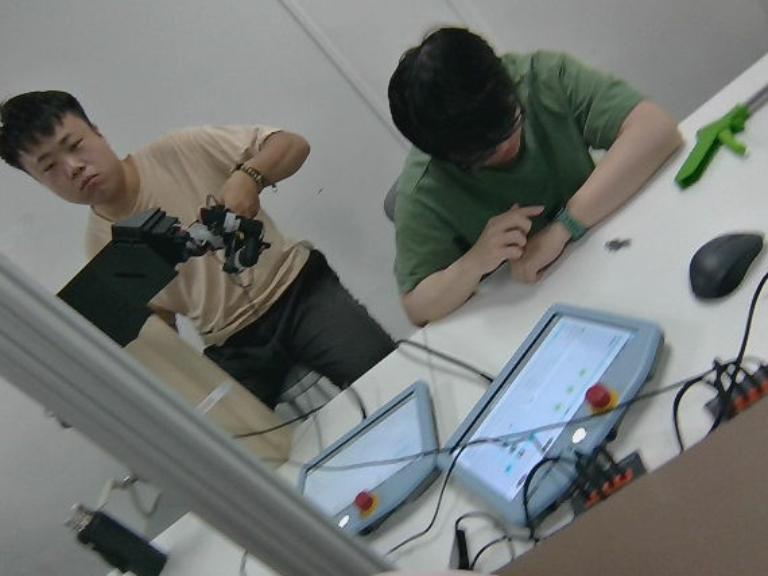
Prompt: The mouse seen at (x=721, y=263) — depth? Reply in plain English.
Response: The z-distance from the camera to the mouse seen at (x=721, y=263) is 77.2 cm.

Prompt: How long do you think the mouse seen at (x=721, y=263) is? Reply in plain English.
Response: Along its longest axis, the mouse seen at (x=721, y=263) measures 9.8 cm.

